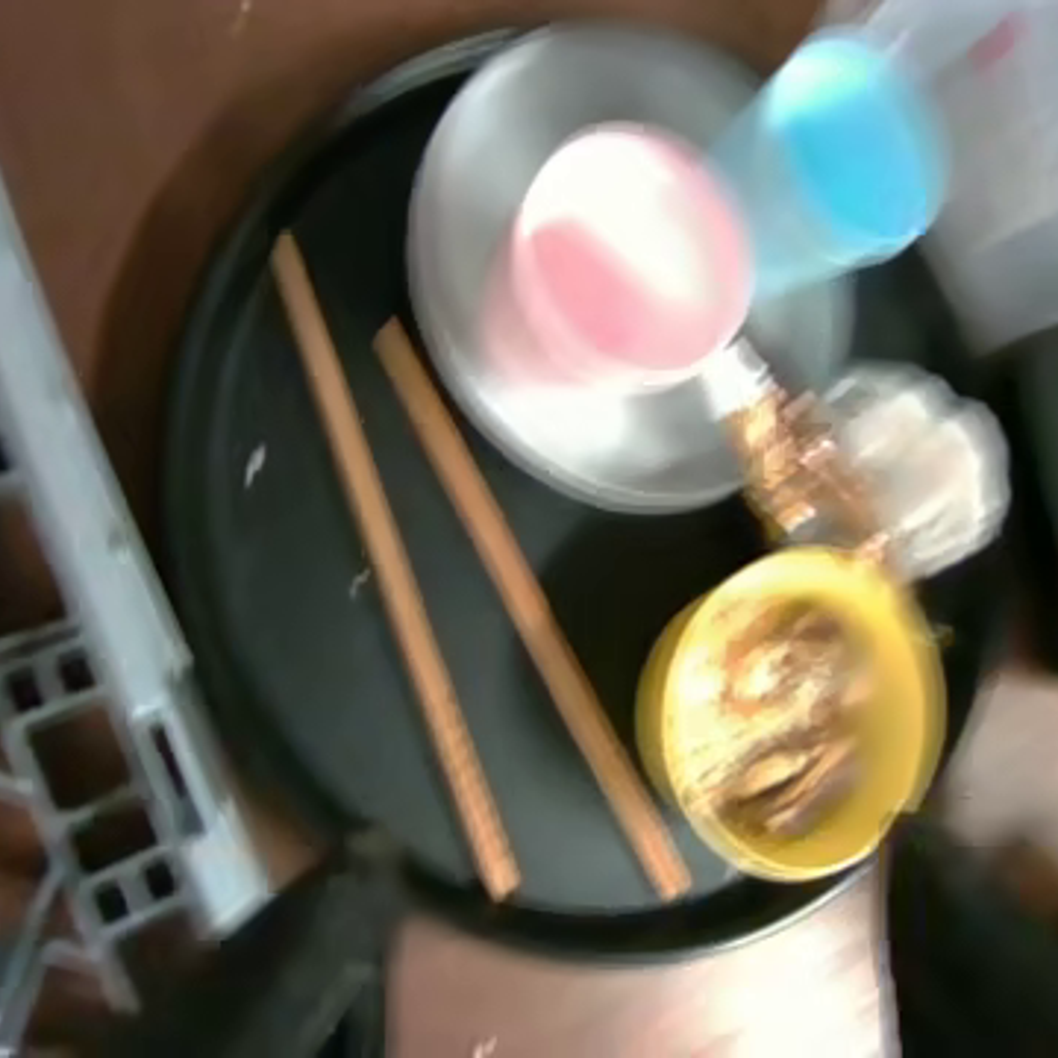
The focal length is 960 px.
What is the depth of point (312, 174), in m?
0.324
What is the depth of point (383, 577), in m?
0.335
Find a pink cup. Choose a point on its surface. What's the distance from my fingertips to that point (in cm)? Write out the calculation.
Where the fingertips would meet: at (636, 868), depth ~ 9.5 cm
Pink cup: at (621, 292), depth ~ 29.5 cm
Ahead = object depth - fingertip depth = 29.5 - 9.5 = 20.0 cm
Right of the fingertips ~ -0.7 cm
Down from the fingertips ~ -10.7 cm
Total distance = sqrt(ahead**2 + right**2 + down**2) = sqrt(20.0**2 + (-0.7)**2 + (-10.7)**2) = 22.7 cm
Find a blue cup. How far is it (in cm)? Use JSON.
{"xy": [830, 160], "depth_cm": 33.4}
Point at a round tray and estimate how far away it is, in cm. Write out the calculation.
Location: (268, 571)
Opposite edges: (276, 178), (595, 952)
Apparent size = sqrt((595 - 276)**2 + (952 - 178)**2) = 837 px
Actual size ~ 29.0 cm
Depth = focal length * actual size / apparent size = 960 * 29.0 / 837 = 33.3 cm
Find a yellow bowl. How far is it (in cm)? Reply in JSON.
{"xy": [824, 577], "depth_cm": 37.3}
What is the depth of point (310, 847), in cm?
30.6
